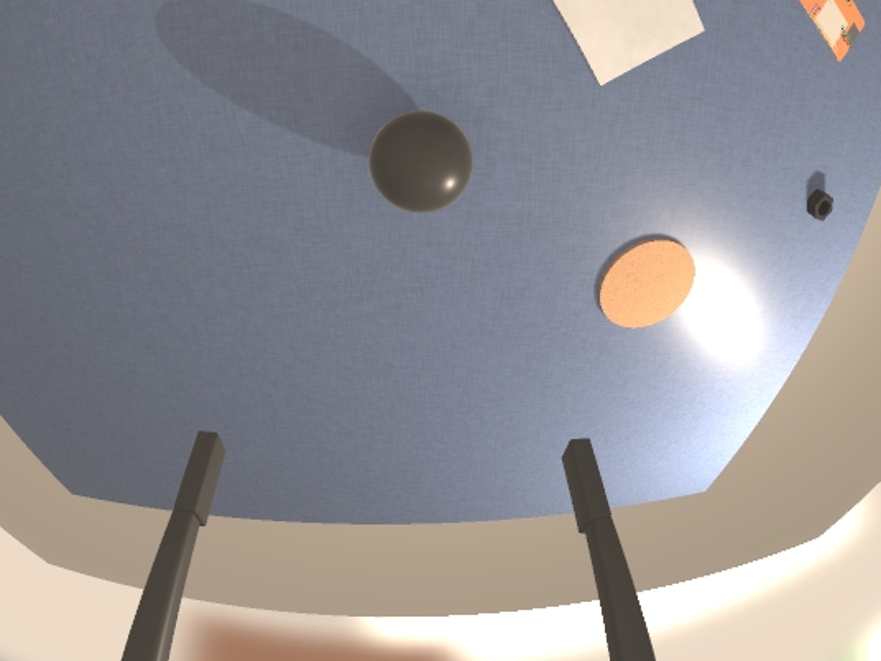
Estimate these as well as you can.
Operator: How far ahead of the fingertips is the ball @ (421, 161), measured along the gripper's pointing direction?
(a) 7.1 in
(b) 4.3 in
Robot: (a)
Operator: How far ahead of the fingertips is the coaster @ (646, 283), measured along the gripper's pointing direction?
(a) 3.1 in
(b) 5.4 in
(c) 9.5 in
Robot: (c)
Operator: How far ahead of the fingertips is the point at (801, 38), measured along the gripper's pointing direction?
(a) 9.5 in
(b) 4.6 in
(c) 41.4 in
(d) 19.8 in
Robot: (a)
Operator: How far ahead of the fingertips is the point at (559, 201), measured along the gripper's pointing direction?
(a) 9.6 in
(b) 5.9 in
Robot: (a)
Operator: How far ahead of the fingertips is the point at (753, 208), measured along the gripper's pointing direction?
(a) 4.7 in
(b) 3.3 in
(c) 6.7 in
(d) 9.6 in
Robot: (d)
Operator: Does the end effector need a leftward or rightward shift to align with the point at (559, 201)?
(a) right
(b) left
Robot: (a)
